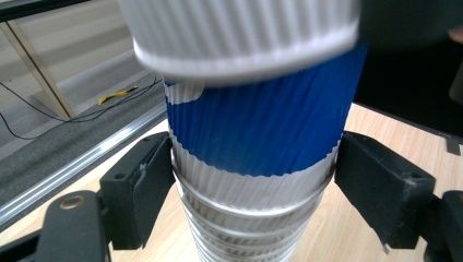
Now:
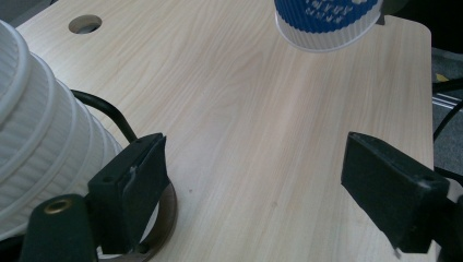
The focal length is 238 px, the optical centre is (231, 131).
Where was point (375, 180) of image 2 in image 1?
on the gripper
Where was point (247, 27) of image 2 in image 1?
hidden
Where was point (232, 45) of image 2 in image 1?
hidden
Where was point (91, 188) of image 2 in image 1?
on the gripper
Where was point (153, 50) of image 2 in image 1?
hidden
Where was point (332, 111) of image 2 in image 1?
hidden
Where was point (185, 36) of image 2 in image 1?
hidden
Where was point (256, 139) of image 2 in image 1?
[343, 241]
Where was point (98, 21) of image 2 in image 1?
hidden
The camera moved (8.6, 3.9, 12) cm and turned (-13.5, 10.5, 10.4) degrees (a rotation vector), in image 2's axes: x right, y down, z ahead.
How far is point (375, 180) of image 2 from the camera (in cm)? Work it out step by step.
Same point in image 1: it moves with the camera, so can't triangulate
Depth ≈ 7.5 cm
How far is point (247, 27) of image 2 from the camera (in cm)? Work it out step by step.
Same point in image 1: hidden, so can't triangulate
Depth ≈ 38.2 cm
